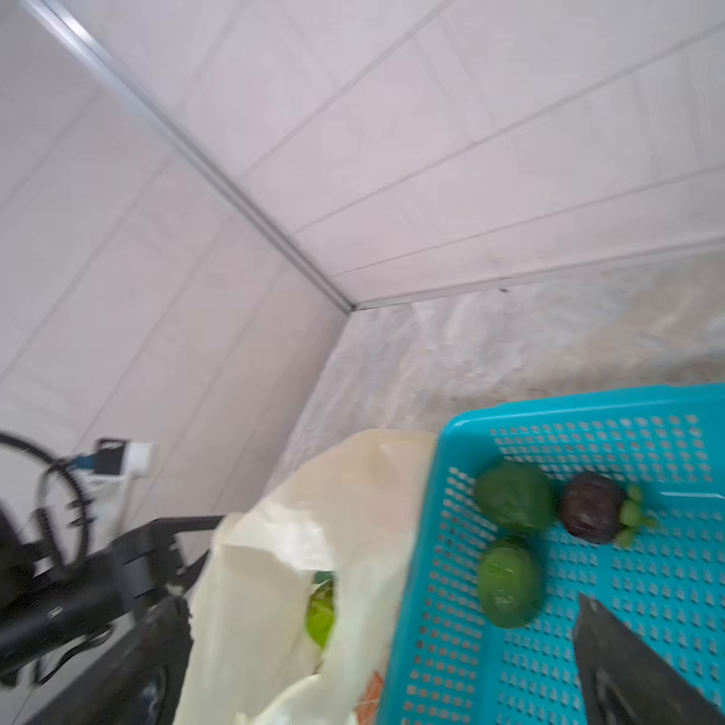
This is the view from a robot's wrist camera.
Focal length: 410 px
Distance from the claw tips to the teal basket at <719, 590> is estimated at 0.337 m.
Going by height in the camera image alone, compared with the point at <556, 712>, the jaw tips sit higher.
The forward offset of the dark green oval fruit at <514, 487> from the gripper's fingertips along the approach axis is 0.235 m.
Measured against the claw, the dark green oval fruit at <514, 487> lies right.
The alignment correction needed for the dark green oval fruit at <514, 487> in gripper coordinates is 0.118 m to the right and 0.168 m down.
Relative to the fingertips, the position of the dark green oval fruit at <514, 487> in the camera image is higher.
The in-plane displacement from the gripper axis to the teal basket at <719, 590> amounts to 0.247 m to the right and 0.179 m down.
